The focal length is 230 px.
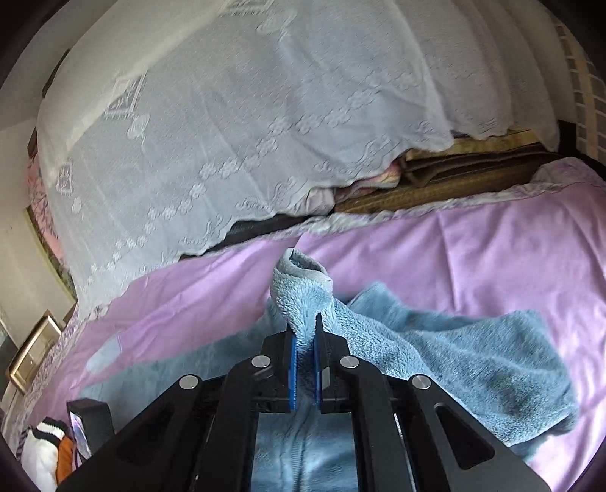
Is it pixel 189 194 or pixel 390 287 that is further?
pixel 189 194

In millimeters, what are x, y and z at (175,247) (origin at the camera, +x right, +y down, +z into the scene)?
(-402, -28, 639)

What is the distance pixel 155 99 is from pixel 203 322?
57.5cm

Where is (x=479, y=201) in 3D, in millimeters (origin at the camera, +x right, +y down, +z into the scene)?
(307, -97, 315)

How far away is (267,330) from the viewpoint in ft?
0.855

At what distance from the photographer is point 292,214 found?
0.555m

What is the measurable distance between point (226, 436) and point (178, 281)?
1.698 ft

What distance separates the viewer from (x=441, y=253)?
0.271m

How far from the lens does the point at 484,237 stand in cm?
25.3

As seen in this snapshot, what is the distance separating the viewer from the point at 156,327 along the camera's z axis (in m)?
0.377

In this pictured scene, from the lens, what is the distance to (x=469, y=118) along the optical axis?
0.332 m

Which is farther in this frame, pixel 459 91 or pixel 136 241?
pixel 136 241

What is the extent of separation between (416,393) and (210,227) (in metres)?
0.631

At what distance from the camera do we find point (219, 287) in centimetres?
42.7

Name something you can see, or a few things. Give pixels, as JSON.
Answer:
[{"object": "white-and-orange garment", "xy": [46, 446]}, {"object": "white lace cloth", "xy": [246, 125]}]

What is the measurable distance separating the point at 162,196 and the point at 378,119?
583 mm

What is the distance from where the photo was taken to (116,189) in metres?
0.528

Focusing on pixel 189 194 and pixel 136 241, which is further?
pixel 136 241
